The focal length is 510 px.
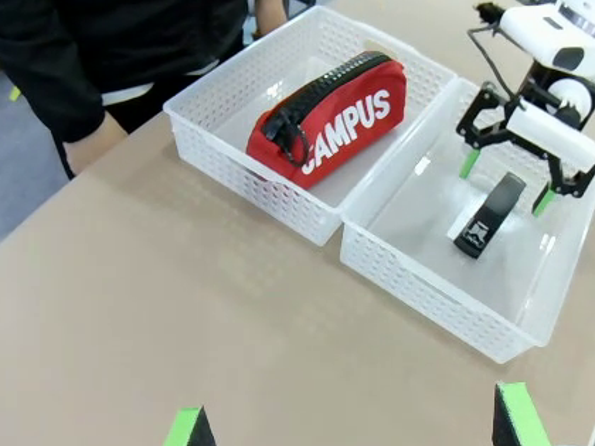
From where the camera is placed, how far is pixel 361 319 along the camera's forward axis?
475mm

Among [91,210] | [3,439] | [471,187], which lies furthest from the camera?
[471,187]

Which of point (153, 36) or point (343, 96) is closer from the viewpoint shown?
point (343, 96)

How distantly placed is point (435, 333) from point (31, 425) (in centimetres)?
38.0

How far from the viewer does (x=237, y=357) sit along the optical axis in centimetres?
43.8

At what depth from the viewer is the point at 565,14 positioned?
0.38 metres

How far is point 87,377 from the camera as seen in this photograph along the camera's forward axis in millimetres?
407

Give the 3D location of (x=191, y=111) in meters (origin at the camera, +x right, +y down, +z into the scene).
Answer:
(-0.113, -0.121, 0.539)

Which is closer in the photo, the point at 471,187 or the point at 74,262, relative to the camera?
the point at 74,262

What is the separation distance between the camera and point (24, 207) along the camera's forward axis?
1591 mm

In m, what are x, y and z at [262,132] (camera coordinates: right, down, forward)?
(-0.034, -0.088, 0.491)

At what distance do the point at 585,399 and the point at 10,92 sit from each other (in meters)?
2.21

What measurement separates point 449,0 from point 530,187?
1.527ft

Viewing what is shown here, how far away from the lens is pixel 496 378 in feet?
1.49

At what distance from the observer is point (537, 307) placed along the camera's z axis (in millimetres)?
463

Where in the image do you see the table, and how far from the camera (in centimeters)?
[142, 324], 44.4 centimeters

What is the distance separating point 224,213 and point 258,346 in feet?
0.49

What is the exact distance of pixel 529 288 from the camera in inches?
20.36
